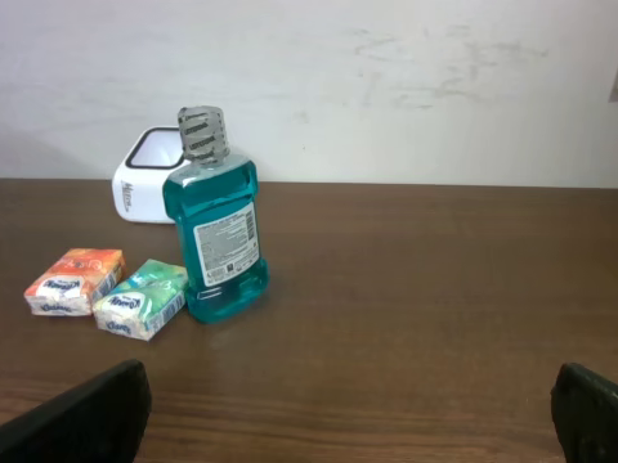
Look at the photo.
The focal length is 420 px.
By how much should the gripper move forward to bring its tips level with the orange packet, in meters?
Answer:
around 0.246 metres
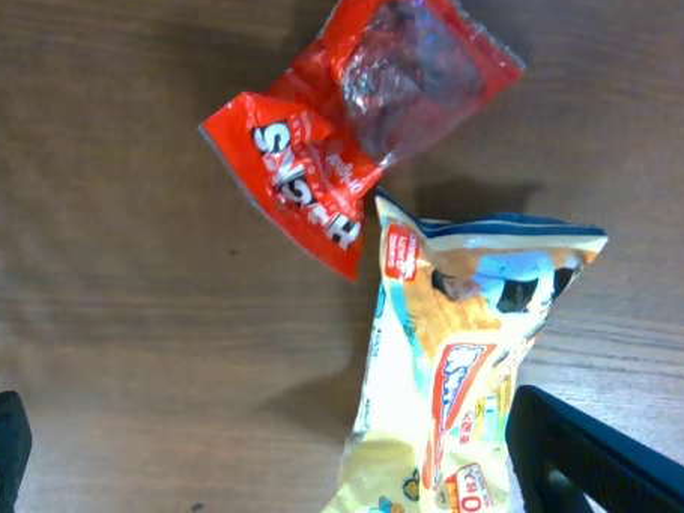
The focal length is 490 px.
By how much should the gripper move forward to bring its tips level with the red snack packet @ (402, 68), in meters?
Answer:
around 0.190 metres
